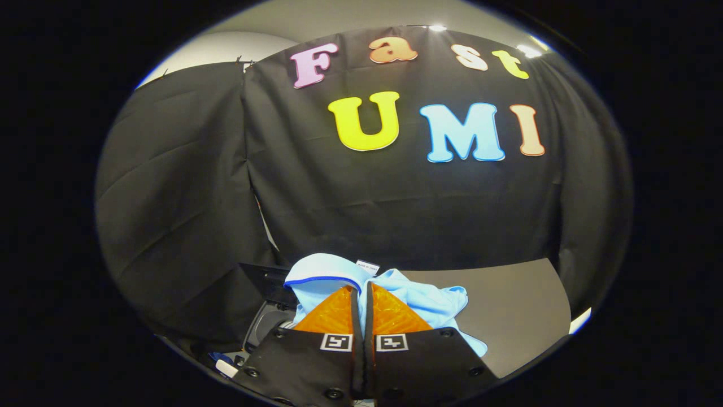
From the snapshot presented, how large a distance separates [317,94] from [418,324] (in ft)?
3.295

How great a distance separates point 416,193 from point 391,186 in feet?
0.399

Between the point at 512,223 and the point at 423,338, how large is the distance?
0.996m

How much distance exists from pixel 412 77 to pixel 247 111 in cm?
85.2

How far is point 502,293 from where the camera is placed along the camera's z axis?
0.332 meters

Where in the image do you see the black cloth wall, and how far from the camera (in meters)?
[395,203], 0.874 meters

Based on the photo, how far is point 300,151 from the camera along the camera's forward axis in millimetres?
822

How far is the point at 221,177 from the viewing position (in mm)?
666

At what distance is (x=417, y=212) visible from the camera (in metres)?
0.862

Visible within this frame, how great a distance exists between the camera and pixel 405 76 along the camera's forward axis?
24.41 inches

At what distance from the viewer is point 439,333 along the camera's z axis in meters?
0.065

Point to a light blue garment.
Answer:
(418, 297)

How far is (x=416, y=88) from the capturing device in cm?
63.9

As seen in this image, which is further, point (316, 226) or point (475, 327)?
point (316, 226)

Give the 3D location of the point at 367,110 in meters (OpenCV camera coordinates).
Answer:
(0.004, -0.531, 0.737)

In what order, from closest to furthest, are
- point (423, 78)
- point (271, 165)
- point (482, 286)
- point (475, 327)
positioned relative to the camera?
1. point (475, 327)
2. point (482, 286)
3. point (423, 78)
4. point (271, 165)

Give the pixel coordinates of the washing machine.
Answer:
(265, 328)

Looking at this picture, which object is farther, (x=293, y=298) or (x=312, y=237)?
(x=312, y=237)

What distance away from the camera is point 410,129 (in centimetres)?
73.8

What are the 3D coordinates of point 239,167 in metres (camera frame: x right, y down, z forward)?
(-0.646, -0.256, 0.754)
